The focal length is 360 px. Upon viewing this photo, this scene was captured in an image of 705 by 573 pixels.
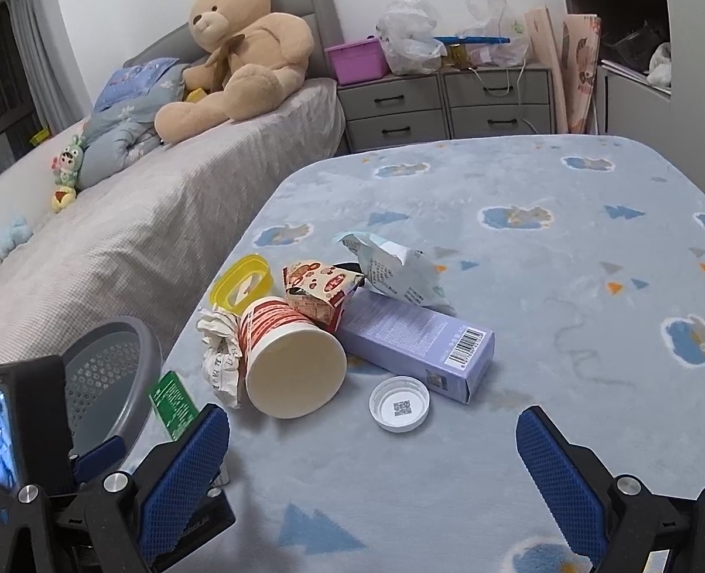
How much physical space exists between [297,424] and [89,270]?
0.506 metres

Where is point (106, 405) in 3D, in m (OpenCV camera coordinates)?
(-0.385, 0.176, 0.441)

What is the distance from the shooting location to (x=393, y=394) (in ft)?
0.808

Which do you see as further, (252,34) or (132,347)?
(252,34)

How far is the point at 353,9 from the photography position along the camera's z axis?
1.471m

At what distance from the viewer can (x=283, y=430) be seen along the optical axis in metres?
0.247

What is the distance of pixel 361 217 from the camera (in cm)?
45.8

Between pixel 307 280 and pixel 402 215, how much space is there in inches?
8.31

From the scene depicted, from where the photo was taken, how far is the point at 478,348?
8.65 inches

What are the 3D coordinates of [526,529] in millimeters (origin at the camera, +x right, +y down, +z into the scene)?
(96, 135, 150)

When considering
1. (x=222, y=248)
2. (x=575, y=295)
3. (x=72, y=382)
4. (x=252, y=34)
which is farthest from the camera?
(x=252, y=34)

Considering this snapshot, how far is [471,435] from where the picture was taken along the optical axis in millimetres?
208

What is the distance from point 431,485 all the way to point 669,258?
0.324 meters

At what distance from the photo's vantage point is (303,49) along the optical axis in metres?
1.220

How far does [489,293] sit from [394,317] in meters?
0.097

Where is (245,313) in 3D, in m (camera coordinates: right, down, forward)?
(-0.087, 0.021, 0.284)

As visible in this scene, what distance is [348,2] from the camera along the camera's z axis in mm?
1446

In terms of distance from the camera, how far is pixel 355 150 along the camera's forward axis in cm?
161.8

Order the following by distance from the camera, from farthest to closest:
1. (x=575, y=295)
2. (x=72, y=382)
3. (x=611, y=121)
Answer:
1. (x=611, y=121)
2. (x=72, y=382)
3. (x=575, y=295)

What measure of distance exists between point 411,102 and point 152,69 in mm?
1293

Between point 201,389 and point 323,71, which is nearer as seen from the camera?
point 201,389

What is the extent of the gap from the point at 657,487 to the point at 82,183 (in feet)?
7.044

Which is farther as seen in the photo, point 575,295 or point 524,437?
point 575,295
